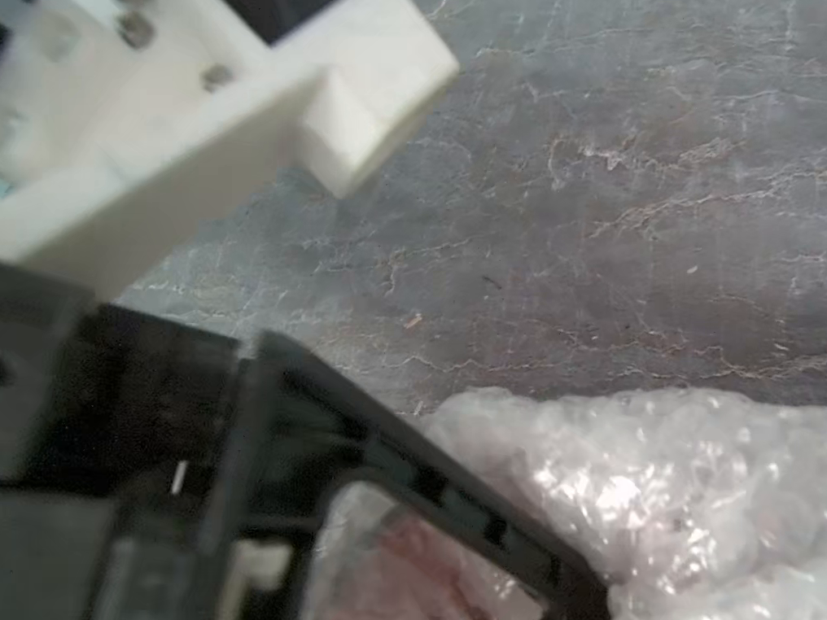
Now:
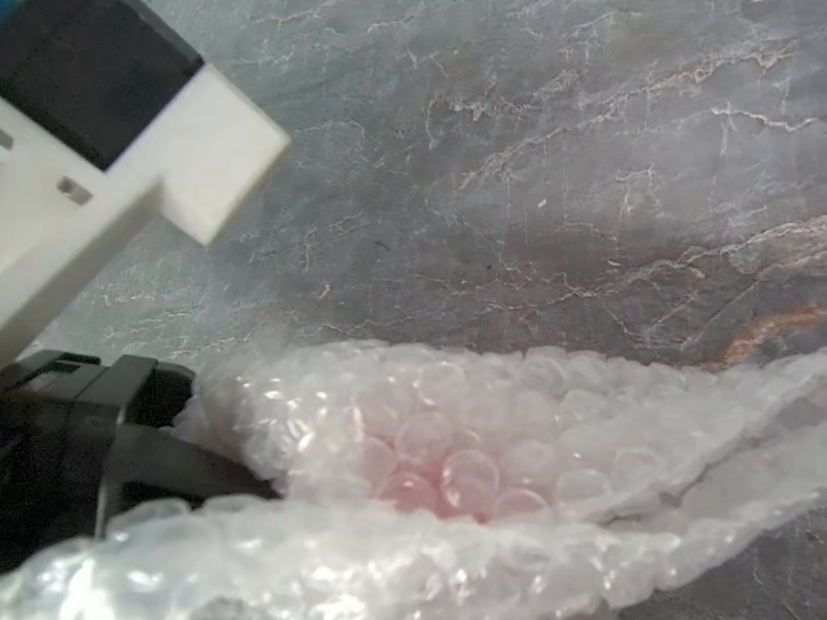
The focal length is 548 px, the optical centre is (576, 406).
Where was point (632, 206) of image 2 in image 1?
[800, 290]
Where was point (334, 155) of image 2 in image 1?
[432, 175]
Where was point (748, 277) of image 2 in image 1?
out of view
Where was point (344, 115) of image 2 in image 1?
[445, 135]
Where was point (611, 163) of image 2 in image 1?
[775, 243]
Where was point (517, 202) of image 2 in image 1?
[661, 263]
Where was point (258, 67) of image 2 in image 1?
hidden
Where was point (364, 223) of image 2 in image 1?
[468, 253]
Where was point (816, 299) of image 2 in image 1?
out of view
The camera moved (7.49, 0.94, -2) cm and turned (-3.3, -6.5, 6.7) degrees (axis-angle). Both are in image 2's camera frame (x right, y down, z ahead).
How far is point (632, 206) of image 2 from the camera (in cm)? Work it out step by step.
In image 1: (800, 290)
Lens distortion: small, but non-square pixels can throw off triangulation
Depth by eye ≈ 20.2 cm
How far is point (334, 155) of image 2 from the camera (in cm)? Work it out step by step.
In image 1: (432, 175)
Lens distortion: small, but non-square pixels can throw off triangulation
Depth by eye ≈ 29.1 cm
